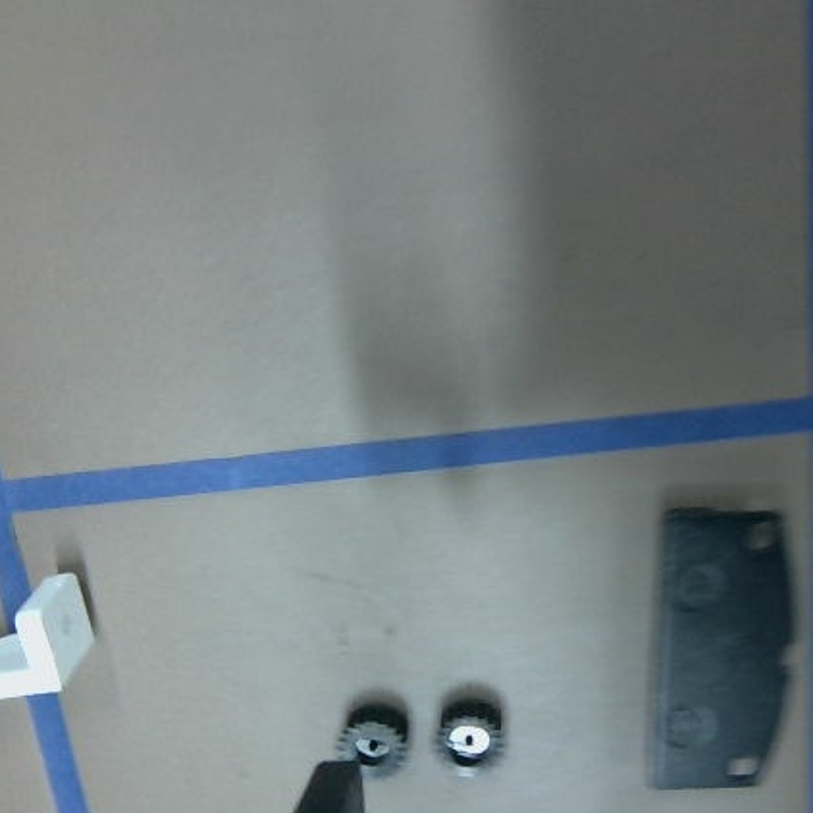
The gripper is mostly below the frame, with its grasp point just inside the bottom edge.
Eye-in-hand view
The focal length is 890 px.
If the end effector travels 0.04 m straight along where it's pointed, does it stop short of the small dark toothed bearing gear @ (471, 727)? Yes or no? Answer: yes
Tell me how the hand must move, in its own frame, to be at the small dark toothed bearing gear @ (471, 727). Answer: 1.2 in to the left / 1.3 in down / 4.2 in forward
